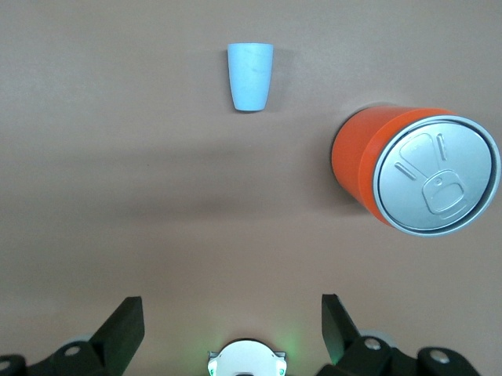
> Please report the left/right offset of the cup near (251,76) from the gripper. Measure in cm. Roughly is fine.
1 cm to the right
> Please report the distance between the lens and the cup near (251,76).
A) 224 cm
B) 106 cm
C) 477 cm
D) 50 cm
D)
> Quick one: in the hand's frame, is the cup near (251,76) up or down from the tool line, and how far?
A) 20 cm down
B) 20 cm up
B)
